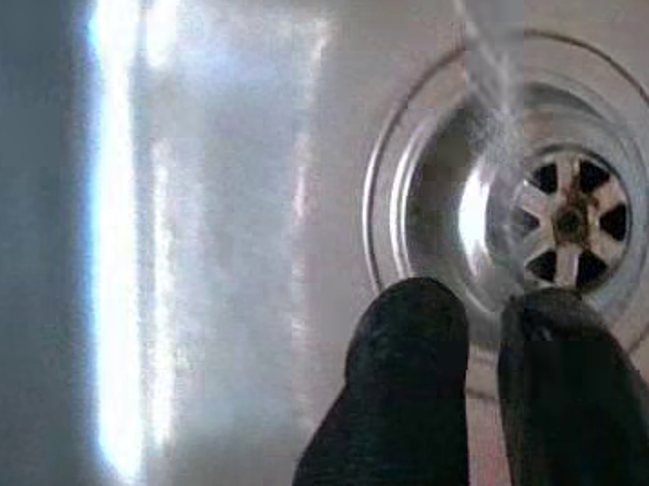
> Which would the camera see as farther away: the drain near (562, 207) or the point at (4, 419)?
The point at (4, 419).
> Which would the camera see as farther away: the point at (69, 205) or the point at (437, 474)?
The point at (69, 205).
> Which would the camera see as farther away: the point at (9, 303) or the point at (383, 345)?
The point at (9, 303).
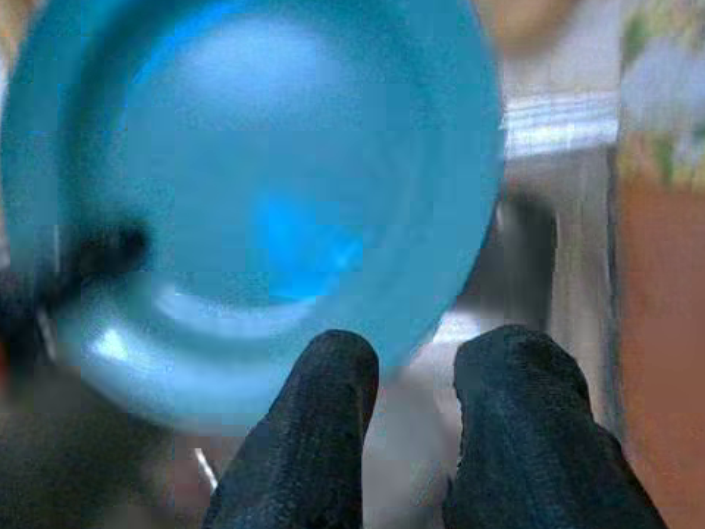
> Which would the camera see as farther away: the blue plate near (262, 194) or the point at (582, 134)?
The point at (582, 134).
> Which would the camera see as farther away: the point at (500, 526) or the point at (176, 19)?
The point at (176, 19).
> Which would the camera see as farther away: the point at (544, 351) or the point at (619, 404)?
The point at (619, 404).
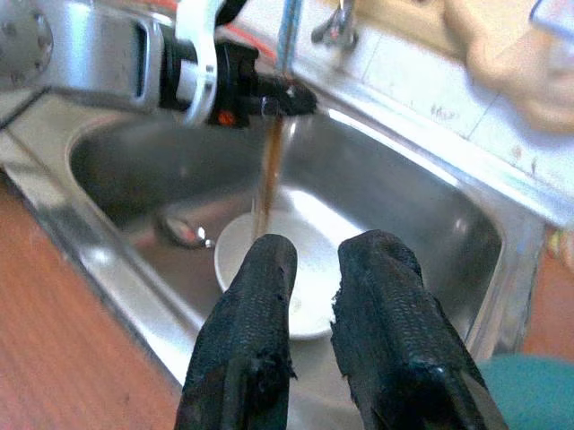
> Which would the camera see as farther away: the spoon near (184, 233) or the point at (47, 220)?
The spoon near (184, 233).
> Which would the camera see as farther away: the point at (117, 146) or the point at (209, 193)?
The point at (209, 193).
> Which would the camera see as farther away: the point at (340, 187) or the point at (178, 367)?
The point at (340, 187).
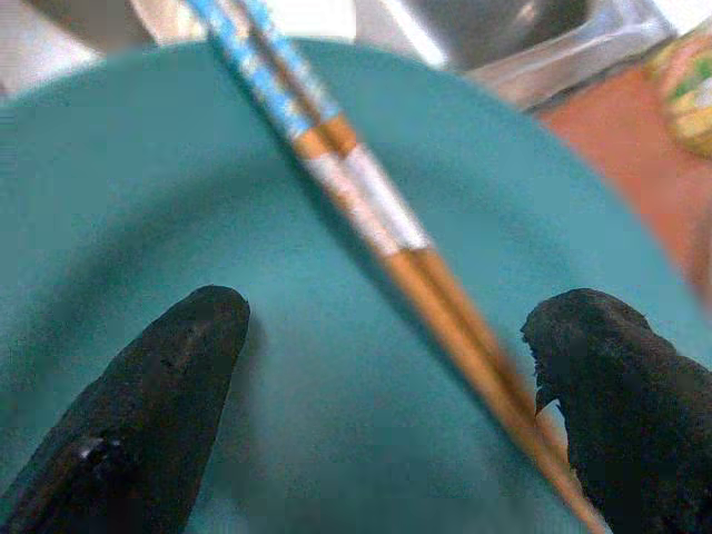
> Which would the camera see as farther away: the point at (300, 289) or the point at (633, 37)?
The point at (633, 37).
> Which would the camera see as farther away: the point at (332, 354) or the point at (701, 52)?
The point at (701, 52).
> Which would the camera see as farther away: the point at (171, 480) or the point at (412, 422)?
The point at (412, 422).
